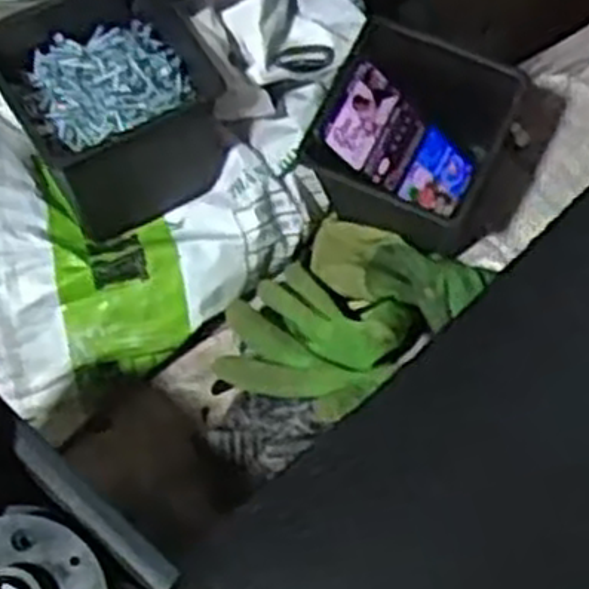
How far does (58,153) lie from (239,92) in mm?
133

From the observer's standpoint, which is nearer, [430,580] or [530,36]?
[430,580]

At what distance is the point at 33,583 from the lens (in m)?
0.57

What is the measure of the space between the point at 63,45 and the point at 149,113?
0.10 m

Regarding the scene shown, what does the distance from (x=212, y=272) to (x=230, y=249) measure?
0.069 feet

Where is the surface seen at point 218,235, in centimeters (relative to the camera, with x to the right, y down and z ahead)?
(-5.6, -4.4, 82.8)

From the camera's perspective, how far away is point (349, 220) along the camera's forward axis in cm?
88.3

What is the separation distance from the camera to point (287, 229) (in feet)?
2.77

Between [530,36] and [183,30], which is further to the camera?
[530,36]

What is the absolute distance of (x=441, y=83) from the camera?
0.82 metres

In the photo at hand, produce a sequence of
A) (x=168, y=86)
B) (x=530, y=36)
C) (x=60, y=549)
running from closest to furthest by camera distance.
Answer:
(x=60, y=549) → (x=168, y=86) → (x=530, y=36)

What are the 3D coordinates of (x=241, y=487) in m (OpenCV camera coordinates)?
(-0.040, 0.144, 0.824)

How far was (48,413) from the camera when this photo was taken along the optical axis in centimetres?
81.7

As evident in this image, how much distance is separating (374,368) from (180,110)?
0.23 metres

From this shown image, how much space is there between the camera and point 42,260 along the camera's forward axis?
2.640ft

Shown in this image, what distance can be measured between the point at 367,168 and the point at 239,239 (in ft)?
0.36

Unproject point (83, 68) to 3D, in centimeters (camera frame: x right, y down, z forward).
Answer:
(-14.6, -15.7, 78.8)

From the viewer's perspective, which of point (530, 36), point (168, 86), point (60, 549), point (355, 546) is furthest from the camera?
point (530, 36)

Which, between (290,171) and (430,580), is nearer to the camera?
(430,580)

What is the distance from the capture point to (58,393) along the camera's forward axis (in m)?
0.82

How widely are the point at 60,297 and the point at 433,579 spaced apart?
19.51 inches

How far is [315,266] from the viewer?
0.87 metres

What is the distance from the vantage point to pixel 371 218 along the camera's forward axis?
0.86 meters
